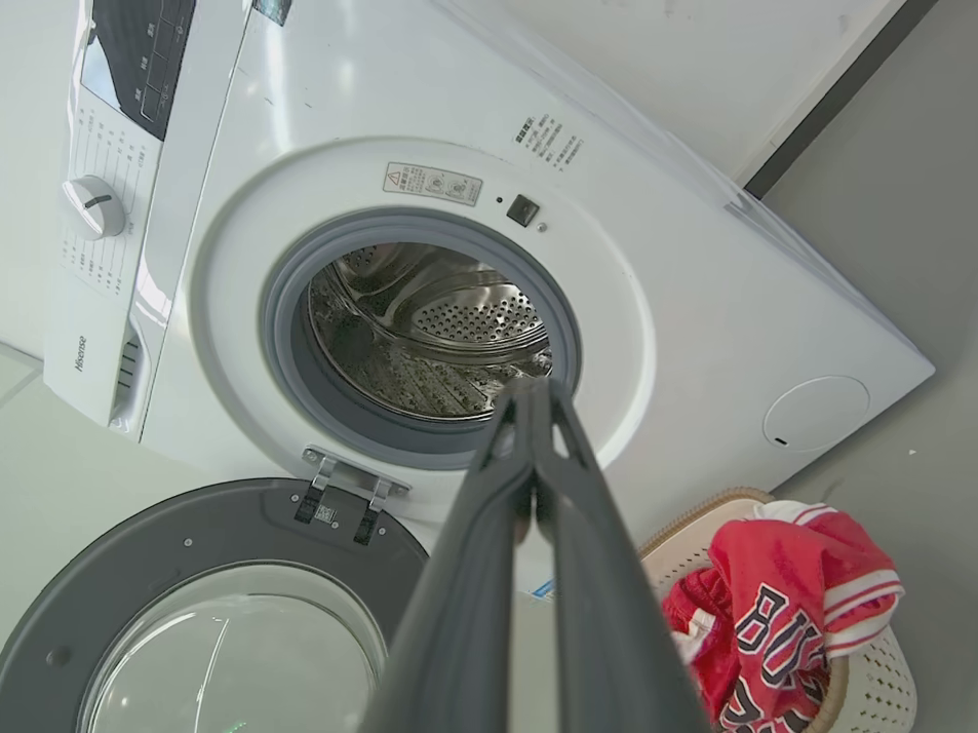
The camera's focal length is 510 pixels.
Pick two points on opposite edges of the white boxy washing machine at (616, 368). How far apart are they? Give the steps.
True size ≈ 97.9 cm
Opposite edges: (45, 368), (932, 368)
Apparent size = 932 - 45 = 887 px
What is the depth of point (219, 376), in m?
0.56
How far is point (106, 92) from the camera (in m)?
0.40
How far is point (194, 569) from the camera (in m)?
0.53
